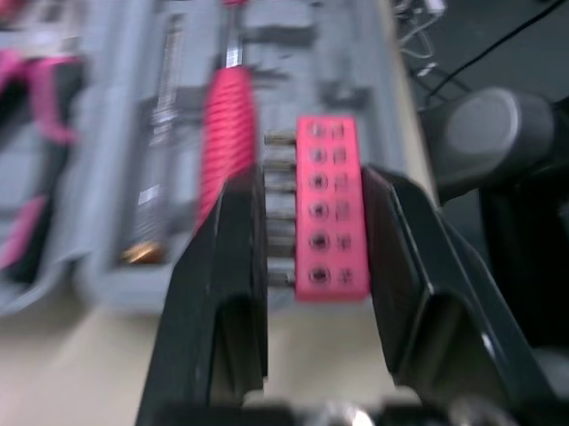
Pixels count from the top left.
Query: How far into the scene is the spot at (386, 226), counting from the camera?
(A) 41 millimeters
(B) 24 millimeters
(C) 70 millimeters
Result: (C) 70 millimeters
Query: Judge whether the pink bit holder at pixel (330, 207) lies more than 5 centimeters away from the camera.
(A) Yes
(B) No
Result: (A) Yes
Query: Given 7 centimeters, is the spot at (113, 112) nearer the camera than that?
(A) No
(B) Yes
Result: (A) No
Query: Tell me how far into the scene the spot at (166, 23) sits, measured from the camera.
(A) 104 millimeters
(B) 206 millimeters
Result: (B) 206 millimeters
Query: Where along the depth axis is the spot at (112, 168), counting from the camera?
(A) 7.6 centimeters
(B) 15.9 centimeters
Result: (B) 15.9 centimeters
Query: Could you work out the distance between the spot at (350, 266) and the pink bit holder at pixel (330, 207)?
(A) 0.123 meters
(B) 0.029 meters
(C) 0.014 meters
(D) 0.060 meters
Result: (C) 0.014 meters
